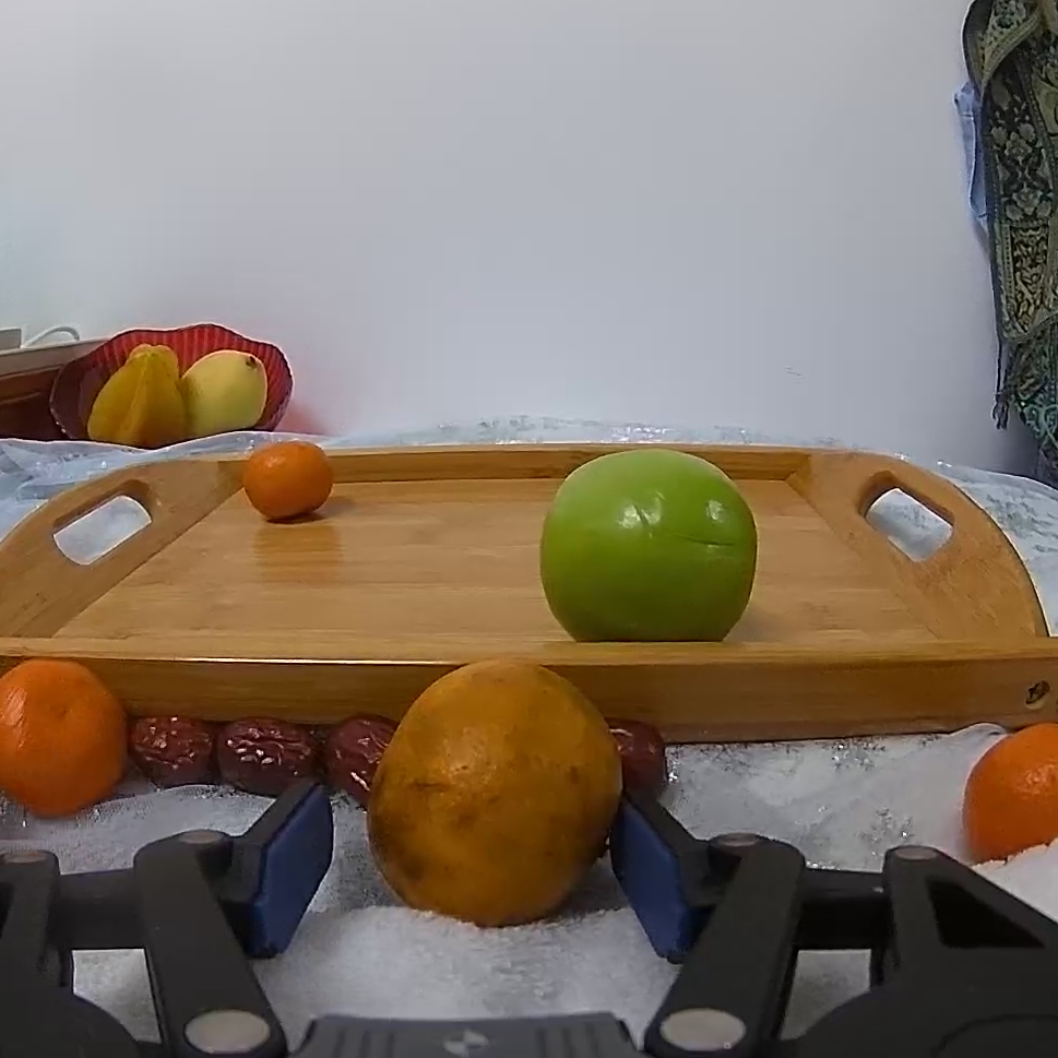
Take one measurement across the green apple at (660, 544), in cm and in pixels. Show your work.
True size ≈ 5.5 cm
Endpoints: (541, 544), (756, 544)
Size in pixels = 756 - 541 = 215 px
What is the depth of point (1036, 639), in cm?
17.7
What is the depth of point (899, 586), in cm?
25.7
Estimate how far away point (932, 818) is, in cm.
16.1
